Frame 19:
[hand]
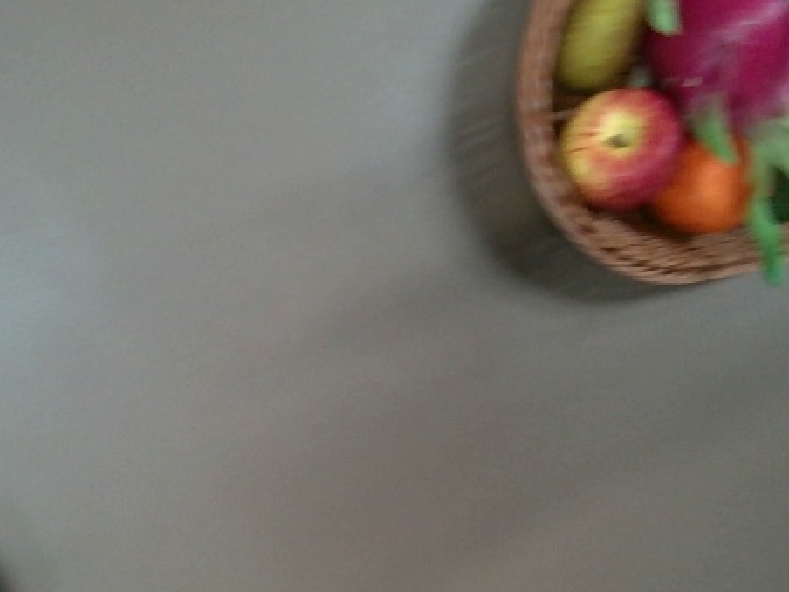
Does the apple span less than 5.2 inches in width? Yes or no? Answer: yes
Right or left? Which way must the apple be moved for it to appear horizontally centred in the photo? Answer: left
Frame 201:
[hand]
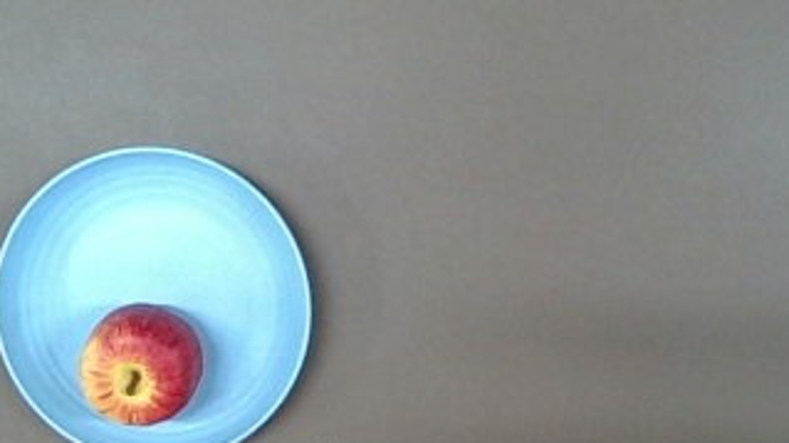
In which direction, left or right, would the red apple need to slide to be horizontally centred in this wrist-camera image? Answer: right
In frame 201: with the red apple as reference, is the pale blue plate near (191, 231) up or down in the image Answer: up
